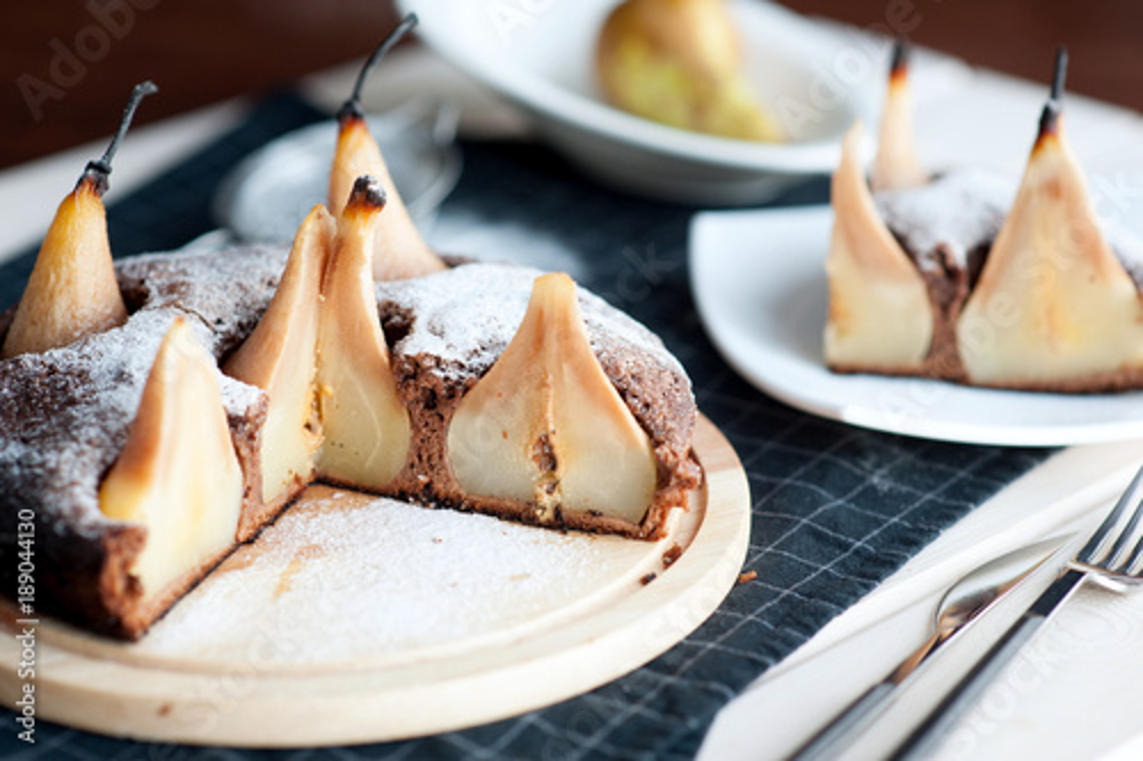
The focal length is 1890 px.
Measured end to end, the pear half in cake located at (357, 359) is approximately 0.092 m.
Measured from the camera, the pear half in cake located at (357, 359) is 0.564 m away.
